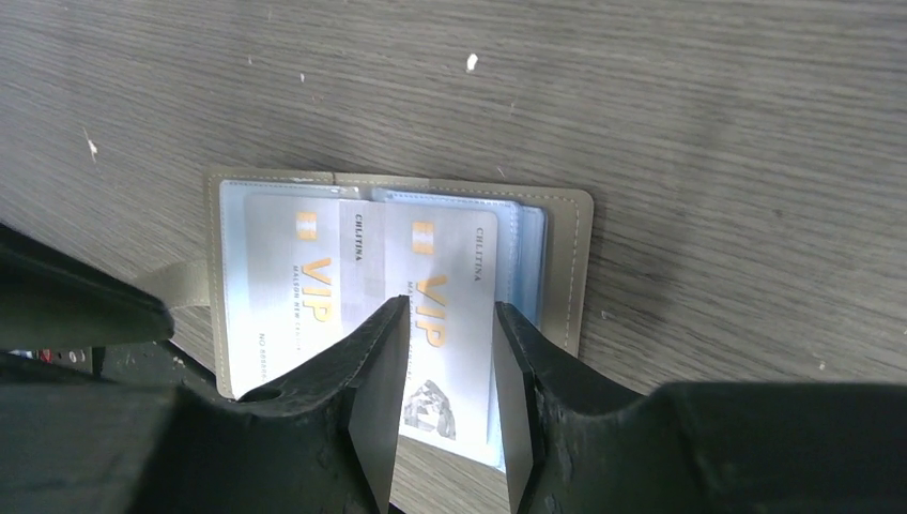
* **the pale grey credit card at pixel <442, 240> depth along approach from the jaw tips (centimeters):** 2.2
